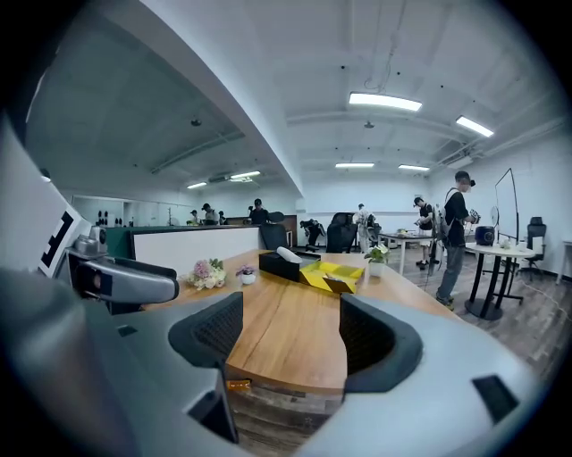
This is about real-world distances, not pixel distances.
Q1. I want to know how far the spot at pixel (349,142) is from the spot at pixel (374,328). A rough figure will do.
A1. Approx. 15 feet

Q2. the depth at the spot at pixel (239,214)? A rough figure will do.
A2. Approx. 18 feet

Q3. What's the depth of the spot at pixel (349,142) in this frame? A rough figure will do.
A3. Approx. 11 feet

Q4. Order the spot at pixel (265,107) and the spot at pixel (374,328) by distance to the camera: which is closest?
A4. The spot at pixel (374,328)

